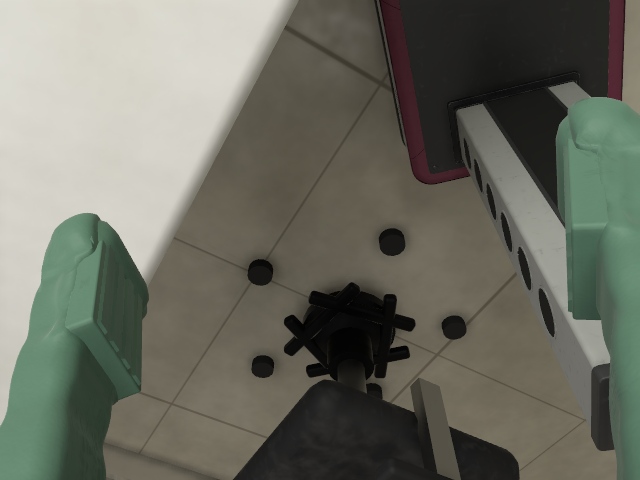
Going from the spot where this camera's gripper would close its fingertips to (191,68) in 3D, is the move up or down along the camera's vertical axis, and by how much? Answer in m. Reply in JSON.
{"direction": "up", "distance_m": 0.128}

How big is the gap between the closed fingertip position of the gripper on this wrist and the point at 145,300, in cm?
5.2

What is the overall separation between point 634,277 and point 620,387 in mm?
19

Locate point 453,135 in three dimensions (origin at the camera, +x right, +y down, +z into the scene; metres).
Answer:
(0.242, -0.189, 1.031)

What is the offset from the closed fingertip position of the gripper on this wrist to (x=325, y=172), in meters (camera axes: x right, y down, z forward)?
(0.010, -0.153, 1.215)

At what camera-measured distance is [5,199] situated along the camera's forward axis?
0.52 m

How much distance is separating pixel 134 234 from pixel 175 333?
3.814 feet

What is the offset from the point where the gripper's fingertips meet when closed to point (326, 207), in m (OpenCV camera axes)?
(0.013, -0.073, 1.270)

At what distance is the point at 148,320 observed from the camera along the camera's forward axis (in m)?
1.61

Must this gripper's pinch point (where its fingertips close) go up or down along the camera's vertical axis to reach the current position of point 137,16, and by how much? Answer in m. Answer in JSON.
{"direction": "up", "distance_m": 0.160}

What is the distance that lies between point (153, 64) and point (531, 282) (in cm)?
47.9

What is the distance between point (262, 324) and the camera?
162.2cm

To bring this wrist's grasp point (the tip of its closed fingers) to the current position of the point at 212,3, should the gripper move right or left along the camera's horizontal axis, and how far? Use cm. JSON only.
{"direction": "left", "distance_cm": 8.2}

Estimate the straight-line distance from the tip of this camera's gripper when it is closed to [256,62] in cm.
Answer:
34.4

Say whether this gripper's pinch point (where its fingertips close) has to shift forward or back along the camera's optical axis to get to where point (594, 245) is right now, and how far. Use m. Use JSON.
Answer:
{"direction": "back", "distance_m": 0.043}

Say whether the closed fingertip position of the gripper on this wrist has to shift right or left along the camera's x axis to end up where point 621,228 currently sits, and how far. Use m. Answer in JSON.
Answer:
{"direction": "right", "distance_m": 0.044}

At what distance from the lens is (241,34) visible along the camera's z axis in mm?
435

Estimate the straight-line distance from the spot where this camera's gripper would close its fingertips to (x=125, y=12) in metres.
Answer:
0.36

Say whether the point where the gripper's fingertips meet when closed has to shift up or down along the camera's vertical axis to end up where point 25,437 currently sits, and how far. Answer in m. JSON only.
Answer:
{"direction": "down", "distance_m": 0.037}

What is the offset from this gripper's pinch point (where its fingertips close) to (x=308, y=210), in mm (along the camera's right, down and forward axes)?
(-31, -66, 1274)
